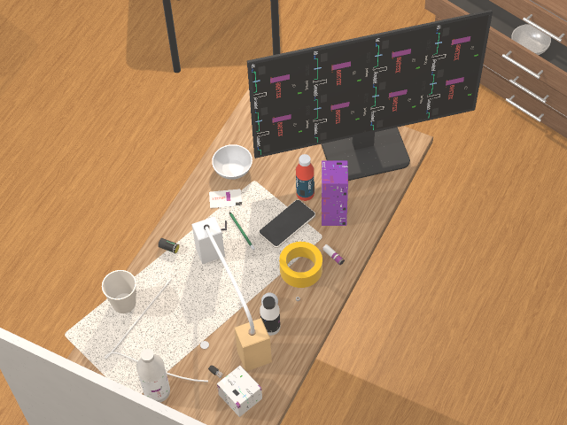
distance camera to the bottle at (270, 315)	2.77 m
nearer item, the spot at pixel (366, 27) vs the card at (225, 198)	the card at (225, 198)
d(the bottle at (270, 315), the card at (225, 198))	0.44 m
distance the battery at (168, 245) to the spot at pixel (343, 223)	0.46 m
sensor-to-battery at (168, 245) distance	2.98 m
3D distance between the spot at pixel (428, 21) and the spot at pixel (463, 307)	1.27 m
